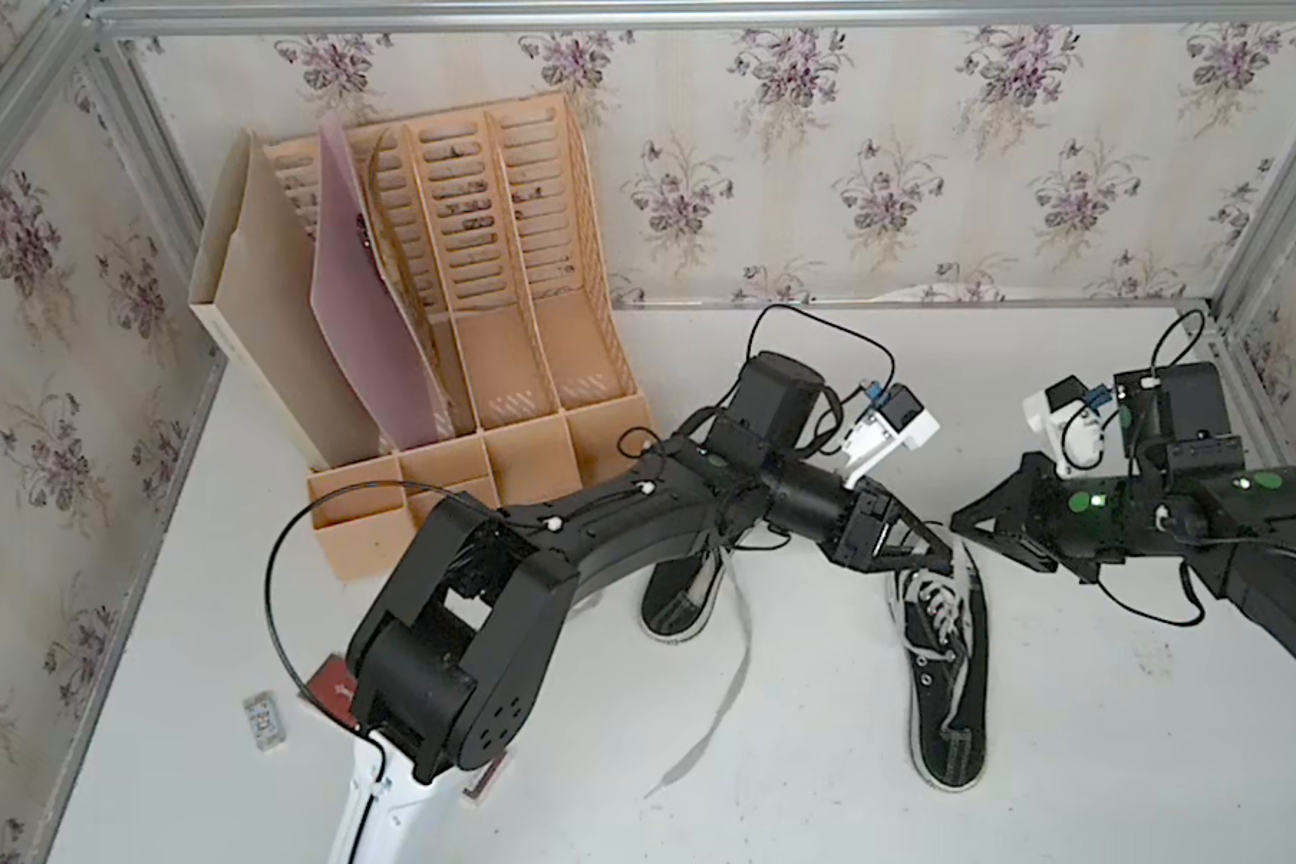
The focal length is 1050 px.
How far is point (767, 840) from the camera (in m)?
0.852
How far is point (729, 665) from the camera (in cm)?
94.5
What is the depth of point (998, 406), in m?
0.824
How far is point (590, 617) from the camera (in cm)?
96.8
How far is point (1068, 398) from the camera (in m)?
0.790
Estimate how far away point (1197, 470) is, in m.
0.658
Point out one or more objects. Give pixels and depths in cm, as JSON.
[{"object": "pink folder", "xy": [381, 346], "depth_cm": 100.9}, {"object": "peach plastic file organizer", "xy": [485, 214], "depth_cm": 111.5}]
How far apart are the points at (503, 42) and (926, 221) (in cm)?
50.3
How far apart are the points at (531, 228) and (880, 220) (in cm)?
39.4
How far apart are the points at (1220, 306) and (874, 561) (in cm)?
70.9
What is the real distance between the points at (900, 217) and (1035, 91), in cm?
19.8
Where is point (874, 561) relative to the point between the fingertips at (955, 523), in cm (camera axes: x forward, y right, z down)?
-2.1, -6.8, 2.8
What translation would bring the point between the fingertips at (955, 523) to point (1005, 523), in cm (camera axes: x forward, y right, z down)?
-9.6, 1.2, -1.1
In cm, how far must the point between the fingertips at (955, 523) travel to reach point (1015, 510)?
10.0
